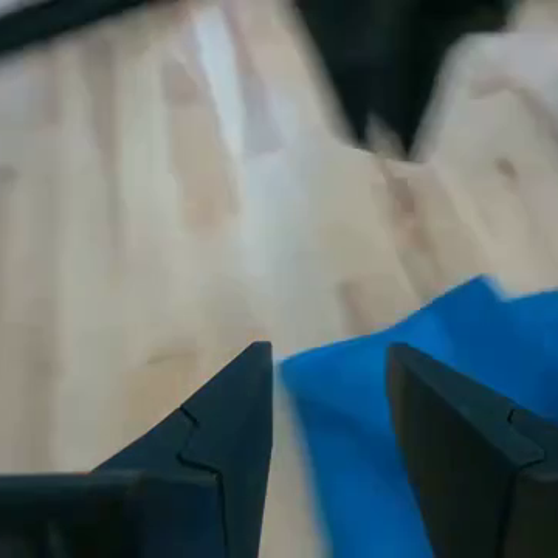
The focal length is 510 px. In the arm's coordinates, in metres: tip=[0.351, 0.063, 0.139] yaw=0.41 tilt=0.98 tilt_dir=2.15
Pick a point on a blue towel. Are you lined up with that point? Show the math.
Blue towel: at (510, 343)
Spot straight below the gripper: (397, 499)
Gap right in the picture ≈ 0.064 m
Gap up in the picture ≈ 0.069 m
Picture right, in the arm's axes = (cos(yaw), sin(yaw)) = (cos(0.41), sin(0.41)) = (0.917, 0.399)
Picture up, in the arm's axes = (-sin(yaw), cos(yaw)) = (-0.399, 0.917)
Move = gap right × picture right + gap up × picture up = 0.064 × (0.917, 0.399) + 0.069 × (-0.399, 0.917) = (0.031, 0.089) m
New position = tip + move = (0.351, 0.063) + (0.031, 0.089) = (0.382, 0.152) m
Length of the move = √(0.031² + 0.089²) = 0.094 m
Lined up (within 0.02 m)? 0.094 ≥ 0.02, so no
